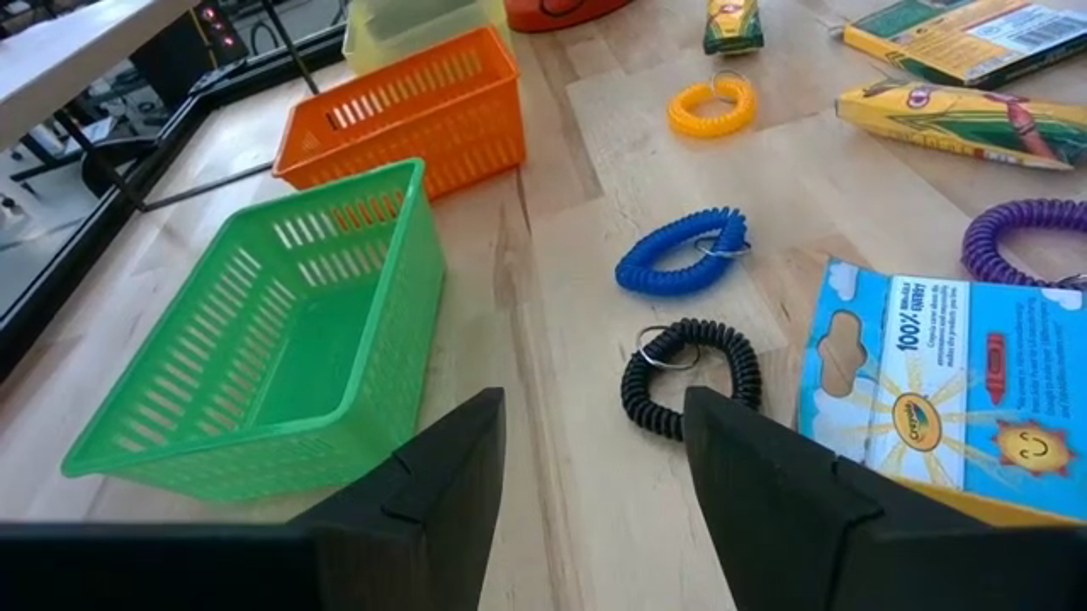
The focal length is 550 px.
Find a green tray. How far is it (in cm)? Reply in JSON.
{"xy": [262, 404], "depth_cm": 25.8}
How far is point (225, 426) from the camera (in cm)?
24.0
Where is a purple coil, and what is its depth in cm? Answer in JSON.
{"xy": [1025, 213], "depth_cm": 20.2}
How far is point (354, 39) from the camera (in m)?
0.45
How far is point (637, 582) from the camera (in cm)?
16.2
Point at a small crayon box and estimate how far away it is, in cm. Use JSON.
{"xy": [1006, 128], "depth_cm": 21.6}
